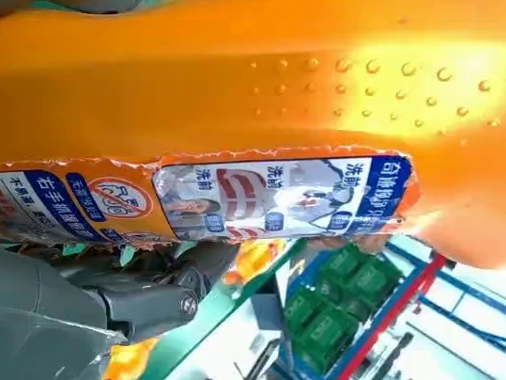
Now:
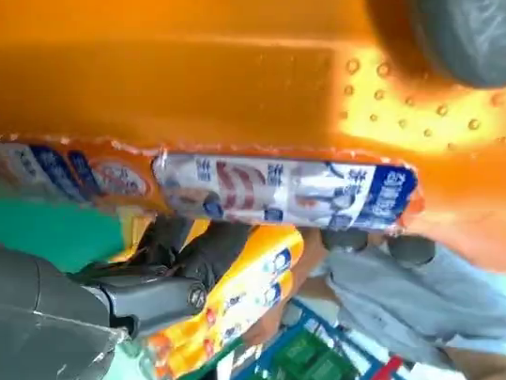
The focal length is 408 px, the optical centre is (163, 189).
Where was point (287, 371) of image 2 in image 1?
[332, 282]
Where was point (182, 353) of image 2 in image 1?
[249, 261]
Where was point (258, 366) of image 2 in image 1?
[303, 281]
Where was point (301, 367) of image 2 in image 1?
[345, 277]
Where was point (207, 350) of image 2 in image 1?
[272, 253]
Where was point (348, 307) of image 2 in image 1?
hidden
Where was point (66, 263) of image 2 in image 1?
hidden
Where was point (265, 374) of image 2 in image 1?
[310, 287]
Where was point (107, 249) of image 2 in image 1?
hidden
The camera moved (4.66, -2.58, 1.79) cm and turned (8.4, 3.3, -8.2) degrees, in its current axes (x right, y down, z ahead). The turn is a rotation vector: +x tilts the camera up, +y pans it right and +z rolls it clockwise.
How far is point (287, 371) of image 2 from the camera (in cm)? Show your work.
Same point in image 1: (332, 282)
Lens distortion: small
Corrected for the turn = (332, 282) rotated by (-8.4, -3.3, 8.2) degrees = (293, 367)
Shift in x = 293 − 287 = 6 px, too small to triangulate
Estimated depth ≈ 287.7 cm
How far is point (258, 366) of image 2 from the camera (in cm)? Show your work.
Same point in image 1: (303, 281)
Lens distortion: small
Corrected for the turn = (303, 281) rotated by (-8.4, -3.3, 8.2) degrees = (264, 362)
Shift in x = 264 − 258 = 6 px, too small to triangulate
Estimated depth ≈ 291.0 cm
